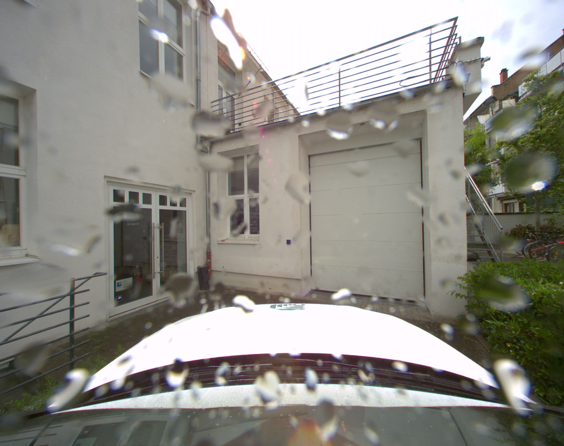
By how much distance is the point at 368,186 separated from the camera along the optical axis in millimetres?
4951

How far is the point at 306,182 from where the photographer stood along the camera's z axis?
5403 mm

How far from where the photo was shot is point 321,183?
5.39 meters

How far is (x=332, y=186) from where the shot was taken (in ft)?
17.2

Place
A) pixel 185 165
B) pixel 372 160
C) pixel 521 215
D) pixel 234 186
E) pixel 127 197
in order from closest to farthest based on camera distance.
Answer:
pixel 127 197 → pixel 372 160 → pixel 185 165 → pixel 234 186 → pixel 521 215

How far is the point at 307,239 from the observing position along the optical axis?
5.49 meters

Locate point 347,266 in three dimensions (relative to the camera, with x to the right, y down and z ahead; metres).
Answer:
(1.56, 1.02, 5.09)

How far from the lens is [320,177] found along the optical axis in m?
5.44

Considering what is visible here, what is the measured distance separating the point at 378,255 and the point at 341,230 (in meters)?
0.98

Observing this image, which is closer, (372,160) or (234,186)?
(372,160)

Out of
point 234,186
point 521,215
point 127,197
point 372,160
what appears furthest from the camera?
point 521,215

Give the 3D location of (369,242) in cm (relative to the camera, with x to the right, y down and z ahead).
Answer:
(201, 44, 493)

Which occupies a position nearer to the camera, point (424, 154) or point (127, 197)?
point (424, 154)

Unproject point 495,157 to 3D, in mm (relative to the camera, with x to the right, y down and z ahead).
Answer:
(8885, -2710, 8850)

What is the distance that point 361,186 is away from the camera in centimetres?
500

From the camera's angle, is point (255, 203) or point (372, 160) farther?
point (255, 203)

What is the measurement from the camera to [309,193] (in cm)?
553

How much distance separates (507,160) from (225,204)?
10923mm

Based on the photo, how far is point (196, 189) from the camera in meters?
5.83

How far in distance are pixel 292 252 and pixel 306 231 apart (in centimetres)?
73

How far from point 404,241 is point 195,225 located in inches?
201

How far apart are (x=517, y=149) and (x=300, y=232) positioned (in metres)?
9.09

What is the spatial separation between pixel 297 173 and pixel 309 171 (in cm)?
71
